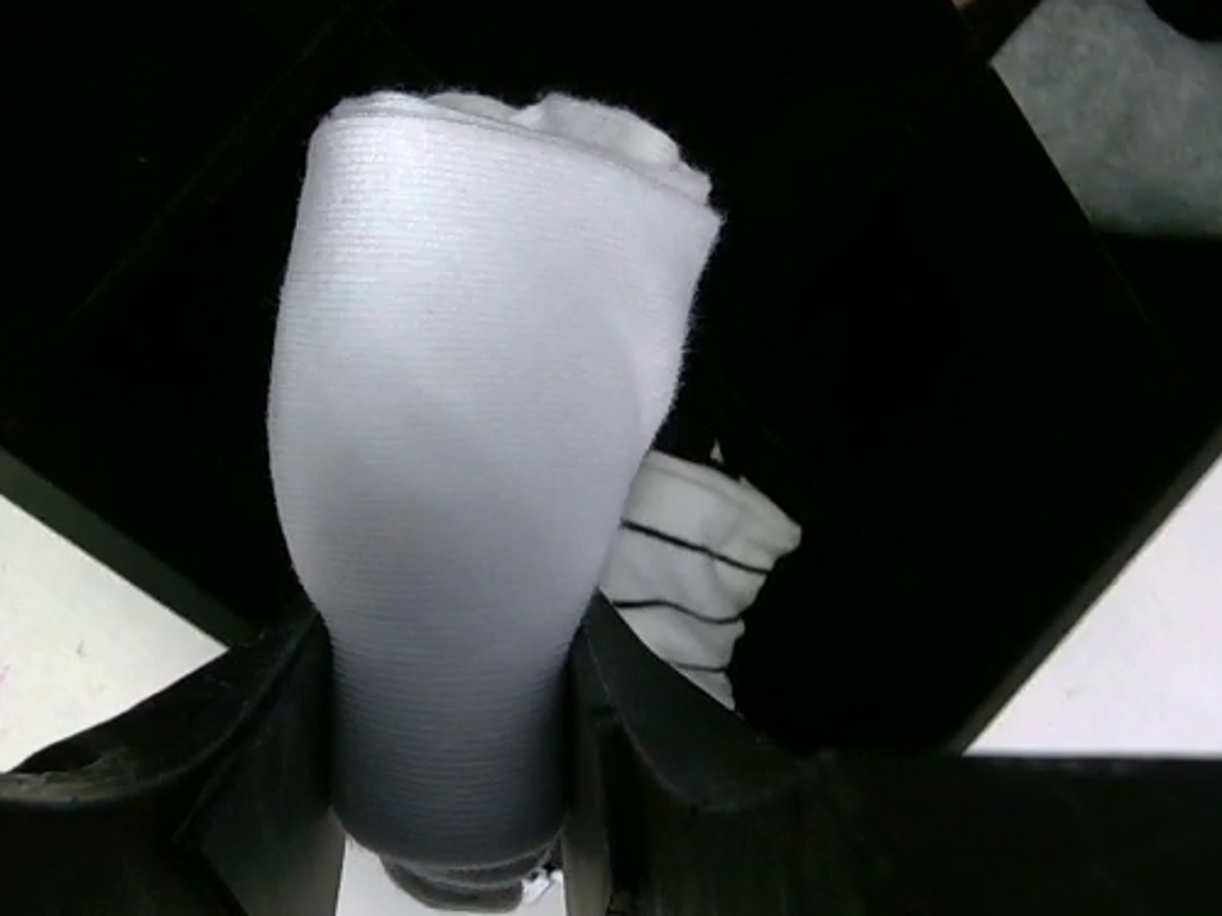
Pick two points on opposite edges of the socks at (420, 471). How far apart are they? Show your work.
True size ≈ 4.3 cm
Endpoints: (267, 430), (617, 525)
Size in the image = sqrt((617 - 267)^2 + (525 - 430)^2) = 363 px
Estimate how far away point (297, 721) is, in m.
0.084
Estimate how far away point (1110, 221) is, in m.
0.204
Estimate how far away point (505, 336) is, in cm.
10.3
